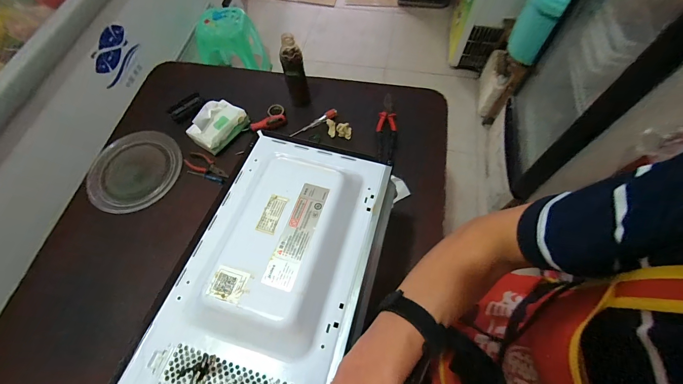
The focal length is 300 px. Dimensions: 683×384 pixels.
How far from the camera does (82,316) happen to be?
0.719m

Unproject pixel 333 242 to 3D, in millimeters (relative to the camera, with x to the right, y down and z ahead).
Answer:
(-11, 65, 376)

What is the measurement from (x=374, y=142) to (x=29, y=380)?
3.134 feet

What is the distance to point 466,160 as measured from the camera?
169.6 cm

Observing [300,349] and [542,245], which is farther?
[300,349]

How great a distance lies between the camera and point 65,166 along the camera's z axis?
123.0 centimetres

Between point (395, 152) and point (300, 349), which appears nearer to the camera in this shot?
point (300, 349)

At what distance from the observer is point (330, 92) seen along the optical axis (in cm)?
88.5

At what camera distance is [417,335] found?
275mm

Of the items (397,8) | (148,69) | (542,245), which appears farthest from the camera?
(397,8)

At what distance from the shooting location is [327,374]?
32.7 cm

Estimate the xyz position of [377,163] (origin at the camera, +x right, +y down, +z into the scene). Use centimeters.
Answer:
(5.6, -4.5, 46.8)

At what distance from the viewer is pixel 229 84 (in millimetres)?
927

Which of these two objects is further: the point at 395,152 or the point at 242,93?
the point at 242,93

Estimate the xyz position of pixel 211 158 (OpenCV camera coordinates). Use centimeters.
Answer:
(-35.6, -9.2, 81.1)

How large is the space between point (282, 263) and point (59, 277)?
2.627 feet

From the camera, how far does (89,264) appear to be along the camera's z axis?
78.5 cm

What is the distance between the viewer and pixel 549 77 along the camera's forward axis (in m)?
1.282

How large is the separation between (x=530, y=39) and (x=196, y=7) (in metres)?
1.759

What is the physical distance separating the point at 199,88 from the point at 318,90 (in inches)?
15.11

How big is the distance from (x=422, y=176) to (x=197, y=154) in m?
0.621

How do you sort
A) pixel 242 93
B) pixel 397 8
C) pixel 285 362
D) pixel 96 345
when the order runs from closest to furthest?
1. pixel 285 362
2. pixel 96 345
3. pixel 242 93
4. pixel 397 8

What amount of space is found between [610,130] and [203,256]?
107.3 centimetres
